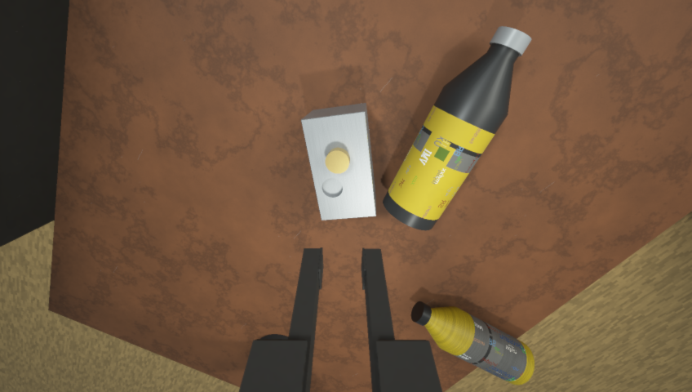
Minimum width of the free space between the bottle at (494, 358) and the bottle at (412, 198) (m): 0.137 meters
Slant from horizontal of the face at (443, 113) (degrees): 55 degrees
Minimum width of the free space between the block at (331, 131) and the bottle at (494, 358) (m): 0.175 meters
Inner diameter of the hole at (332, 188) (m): 0.022 meters
